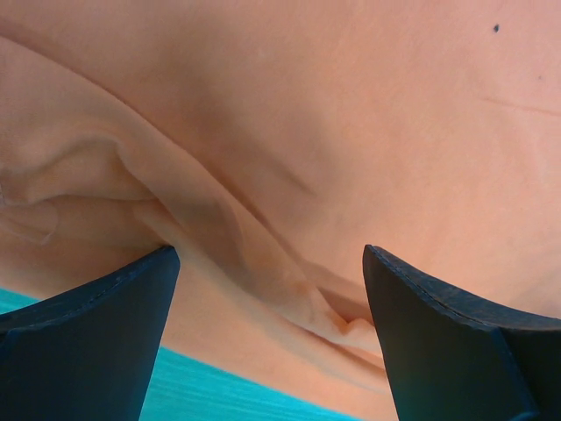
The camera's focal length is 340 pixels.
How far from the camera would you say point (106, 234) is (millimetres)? 136 millimetres
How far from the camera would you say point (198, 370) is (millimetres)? 191 millimetres
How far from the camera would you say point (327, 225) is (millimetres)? 170 millimetres
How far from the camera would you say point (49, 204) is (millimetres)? 125 millimetres
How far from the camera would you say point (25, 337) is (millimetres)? 63 millimetres
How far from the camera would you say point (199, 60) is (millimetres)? 121 millimetres
